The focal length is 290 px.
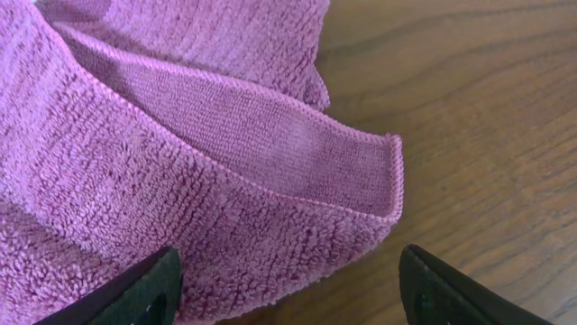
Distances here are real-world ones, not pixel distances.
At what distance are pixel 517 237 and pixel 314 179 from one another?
3.62 inches

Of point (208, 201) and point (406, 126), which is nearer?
point (208, 201)

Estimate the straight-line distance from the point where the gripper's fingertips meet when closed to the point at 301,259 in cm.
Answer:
1.1

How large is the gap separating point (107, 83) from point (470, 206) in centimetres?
16.2

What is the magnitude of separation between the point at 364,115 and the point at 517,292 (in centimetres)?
9.8

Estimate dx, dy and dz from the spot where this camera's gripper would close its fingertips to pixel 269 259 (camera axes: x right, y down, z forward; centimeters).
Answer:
(-0.6, 0.0, 1.0)

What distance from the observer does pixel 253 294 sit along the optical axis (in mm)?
102

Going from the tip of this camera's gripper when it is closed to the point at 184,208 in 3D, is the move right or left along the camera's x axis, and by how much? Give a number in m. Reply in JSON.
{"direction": "left", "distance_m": 0.037}

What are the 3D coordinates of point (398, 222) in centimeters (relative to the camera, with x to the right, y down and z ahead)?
(4.9, 2.7, 12.6)

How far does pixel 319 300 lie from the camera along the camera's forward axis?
11.5 centimetres

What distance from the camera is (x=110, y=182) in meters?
0.108

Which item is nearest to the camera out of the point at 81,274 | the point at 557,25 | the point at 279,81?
the point at 81,274

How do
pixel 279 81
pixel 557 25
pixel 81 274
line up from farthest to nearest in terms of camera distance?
pixel 557 25, pixel 279 81, pixel 81 274

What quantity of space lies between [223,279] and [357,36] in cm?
14.0

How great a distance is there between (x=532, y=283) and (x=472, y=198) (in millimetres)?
39

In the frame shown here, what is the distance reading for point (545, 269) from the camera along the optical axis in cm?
12.1

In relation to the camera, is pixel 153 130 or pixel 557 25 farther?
pixel 557 25

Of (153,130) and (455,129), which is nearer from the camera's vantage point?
(153,130)

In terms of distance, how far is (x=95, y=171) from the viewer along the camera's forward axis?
0.109 metres

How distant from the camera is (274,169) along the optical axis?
11.8 cm

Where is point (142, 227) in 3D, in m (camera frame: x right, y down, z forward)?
(-0.052, 0.024, 0.105)

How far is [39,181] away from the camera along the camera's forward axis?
0.108m

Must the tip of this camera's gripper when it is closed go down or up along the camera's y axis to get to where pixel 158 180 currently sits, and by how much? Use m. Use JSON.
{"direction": "up", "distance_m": 0.028}

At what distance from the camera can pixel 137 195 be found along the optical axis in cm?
10.7

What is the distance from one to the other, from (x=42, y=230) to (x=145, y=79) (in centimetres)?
6.8

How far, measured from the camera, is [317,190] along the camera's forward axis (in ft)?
0.395

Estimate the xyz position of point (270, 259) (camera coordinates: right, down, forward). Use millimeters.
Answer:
(-5, 35, 104)
